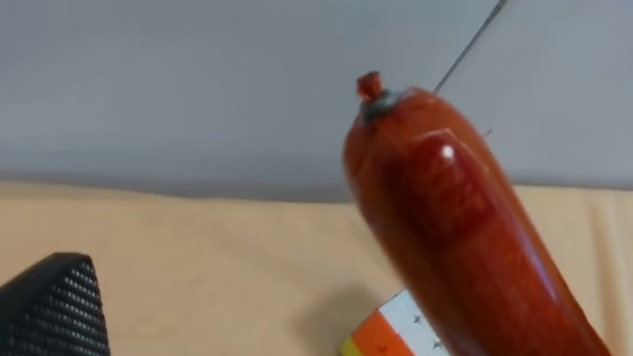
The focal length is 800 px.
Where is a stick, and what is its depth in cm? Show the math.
Position in the image: (472, 241)
Endpoints: (418, 303), (536, 232)
Span in pixels = sqrt((536 - 418)**2 + (303 - 232)**2) = 138 px
Real span ~ 2.7 cm
Depth = focal length * real span / span in pixels = 800 * 2.7 / 138 = 15.7 cm
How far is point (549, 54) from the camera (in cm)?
58.6
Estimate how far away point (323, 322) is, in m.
0.509
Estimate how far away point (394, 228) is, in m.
0.146
